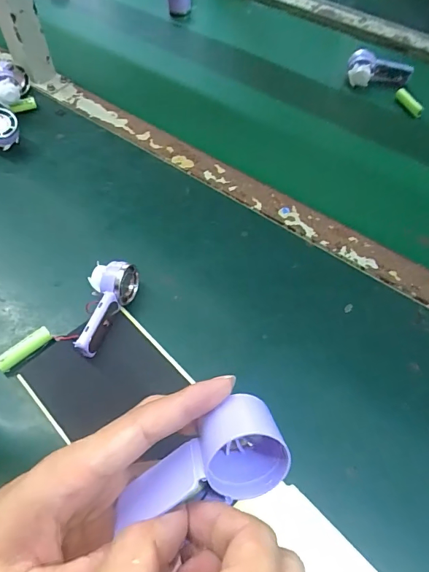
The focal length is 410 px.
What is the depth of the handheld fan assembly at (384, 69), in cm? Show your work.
Edges: (346, 68), (413, 68)
Real size ≈ 9.5 cm
Apparent size = 413 − 346 = 67 px
Depth = focal length × real size / apparent size = 410 × 9.5 / 67 = 58.1 cm
